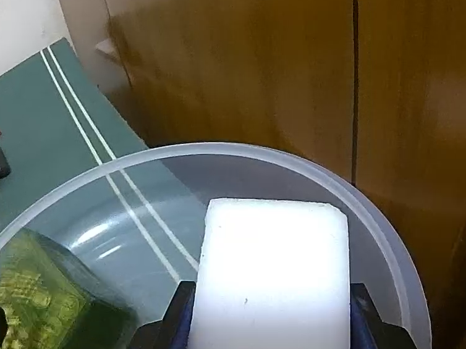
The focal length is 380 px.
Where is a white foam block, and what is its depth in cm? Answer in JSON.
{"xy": [273, 279], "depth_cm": 10.5}
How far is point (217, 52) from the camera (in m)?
0.216
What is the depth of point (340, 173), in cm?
18.2
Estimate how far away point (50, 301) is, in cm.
14.7
